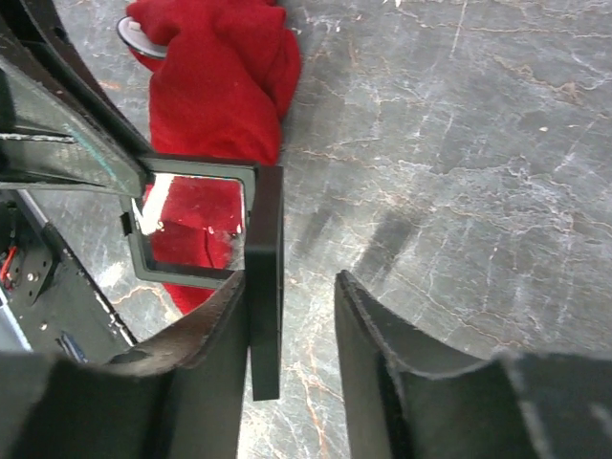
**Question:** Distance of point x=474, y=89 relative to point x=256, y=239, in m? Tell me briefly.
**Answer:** Going straight from point x=256, y=239 to point x=474, y=89 covers 0.175 m.

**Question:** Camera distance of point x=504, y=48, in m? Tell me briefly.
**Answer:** The camera is separated from point x=504, y=48 by 0.228 m.

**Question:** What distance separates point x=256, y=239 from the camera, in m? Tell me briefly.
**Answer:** The distance from the camera to point x=256, y=239 is 0.126 m.

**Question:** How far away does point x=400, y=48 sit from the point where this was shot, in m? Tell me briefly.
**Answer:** The photo places point x=400, y=48 at a depth of 0.258 m.

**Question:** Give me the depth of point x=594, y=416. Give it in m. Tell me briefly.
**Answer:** The range from the camera to point x=594, y=416 is 0.031 m.

